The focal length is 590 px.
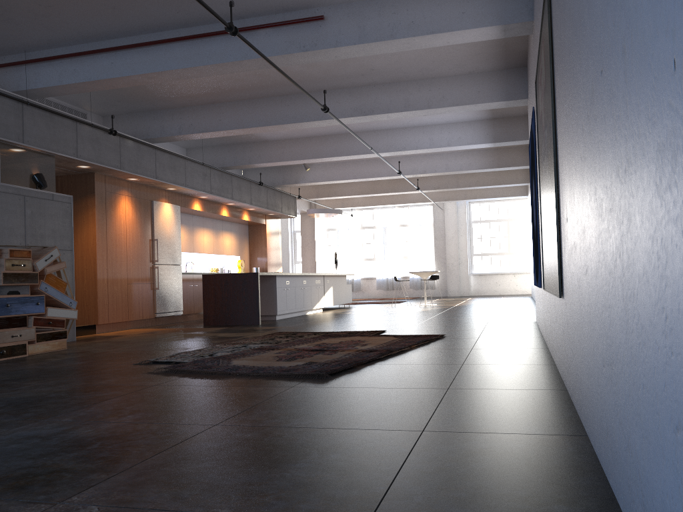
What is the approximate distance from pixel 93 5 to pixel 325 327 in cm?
553

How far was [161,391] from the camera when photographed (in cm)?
421

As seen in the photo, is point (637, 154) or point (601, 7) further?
point (601, 7)

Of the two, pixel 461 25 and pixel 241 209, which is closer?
pixel 461 25

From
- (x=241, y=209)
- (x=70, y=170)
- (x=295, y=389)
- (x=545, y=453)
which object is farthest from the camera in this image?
(x=241, y=209)

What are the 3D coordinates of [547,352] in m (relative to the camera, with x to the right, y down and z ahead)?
(1.71, 0.79, 5.58)

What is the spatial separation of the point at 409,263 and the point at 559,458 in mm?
21859

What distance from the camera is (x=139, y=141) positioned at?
10184 mm

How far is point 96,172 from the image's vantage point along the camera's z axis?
390 inches

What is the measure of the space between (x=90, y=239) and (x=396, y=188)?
34.2 feet

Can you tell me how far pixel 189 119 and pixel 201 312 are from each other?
447 cm

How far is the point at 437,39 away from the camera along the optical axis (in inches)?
265

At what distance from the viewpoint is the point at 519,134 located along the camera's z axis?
11974 millimetres

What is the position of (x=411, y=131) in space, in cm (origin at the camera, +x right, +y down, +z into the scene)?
(94, -292, 1252)

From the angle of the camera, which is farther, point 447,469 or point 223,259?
point 223,259

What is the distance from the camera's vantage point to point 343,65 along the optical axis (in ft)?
28.9

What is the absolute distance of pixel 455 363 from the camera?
505cm

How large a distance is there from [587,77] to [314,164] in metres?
14.2

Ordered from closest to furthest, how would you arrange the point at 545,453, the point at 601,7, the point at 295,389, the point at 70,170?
the point at 601,7, the point at 545,453, the point at 295,389, the point at 70,170

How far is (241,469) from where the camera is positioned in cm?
235

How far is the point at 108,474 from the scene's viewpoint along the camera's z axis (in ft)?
7.70

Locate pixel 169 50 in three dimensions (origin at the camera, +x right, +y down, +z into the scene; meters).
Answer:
(-2.48, -2.75, 7.43)

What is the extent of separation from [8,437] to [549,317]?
14.0ft
